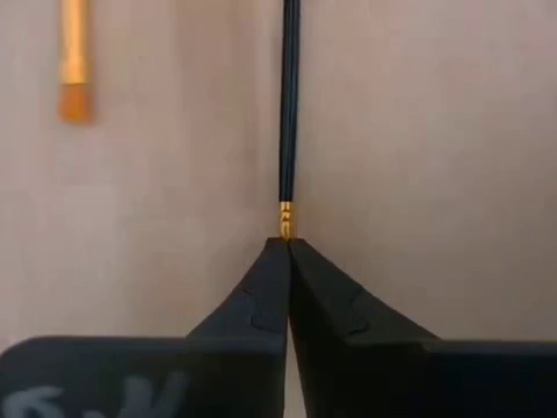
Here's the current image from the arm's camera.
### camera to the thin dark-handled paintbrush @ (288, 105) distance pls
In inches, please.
around 3.9 inches

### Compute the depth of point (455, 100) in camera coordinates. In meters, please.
around 0.097 meters

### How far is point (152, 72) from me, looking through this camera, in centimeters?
around 10.1 centimeters

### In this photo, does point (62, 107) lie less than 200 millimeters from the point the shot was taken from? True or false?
true

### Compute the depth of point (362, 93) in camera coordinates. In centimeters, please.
around 9.8 centimeters

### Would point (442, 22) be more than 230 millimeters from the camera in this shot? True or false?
false

